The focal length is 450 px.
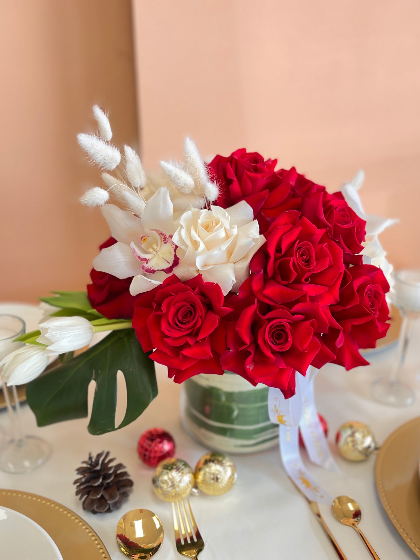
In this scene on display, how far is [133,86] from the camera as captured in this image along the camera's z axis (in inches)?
46.7

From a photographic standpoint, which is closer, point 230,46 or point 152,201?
point 152,201

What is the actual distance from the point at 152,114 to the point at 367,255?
78 cm

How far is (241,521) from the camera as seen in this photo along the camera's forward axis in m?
0.56

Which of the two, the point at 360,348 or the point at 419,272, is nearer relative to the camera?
the point at 360,348

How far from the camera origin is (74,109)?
3.81 feet

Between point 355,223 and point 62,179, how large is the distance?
0.92 metres

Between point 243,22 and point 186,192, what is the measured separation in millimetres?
835

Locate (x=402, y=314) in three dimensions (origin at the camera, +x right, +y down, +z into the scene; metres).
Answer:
(0.34, 0.06, 0.78)

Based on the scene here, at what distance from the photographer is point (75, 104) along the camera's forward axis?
116 cm

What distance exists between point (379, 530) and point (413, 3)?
126 centimetres

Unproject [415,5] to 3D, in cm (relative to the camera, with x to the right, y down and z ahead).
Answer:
(54, -73, 118)

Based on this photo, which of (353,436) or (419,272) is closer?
(353,436)

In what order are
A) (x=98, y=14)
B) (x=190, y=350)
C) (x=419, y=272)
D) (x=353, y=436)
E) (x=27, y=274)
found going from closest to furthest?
(x=190, y=350) < (x=353, y=436) < (x=419, y=272) < (x=98, y=14) < (x=27, y=274)

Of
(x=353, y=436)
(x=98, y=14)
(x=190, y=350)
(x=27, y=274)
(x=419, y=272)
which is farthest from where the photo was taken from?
(x=27, y=274)

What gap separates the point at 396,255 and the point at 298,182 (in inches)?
39.9

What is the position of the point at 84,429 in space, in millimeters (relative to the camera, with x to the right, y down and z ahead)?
(-197, 235, 702)

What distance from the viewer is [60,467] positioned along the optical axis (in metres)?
0.63

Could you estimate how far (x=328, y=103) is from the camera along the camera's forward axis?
1.27m

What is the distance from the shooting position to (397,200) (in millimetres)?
1399

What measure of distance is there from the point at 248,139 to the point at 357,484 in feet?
3.13

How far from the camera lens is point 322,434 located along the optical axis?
2.18ft

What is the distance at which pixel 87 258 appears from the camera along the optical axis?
133cm
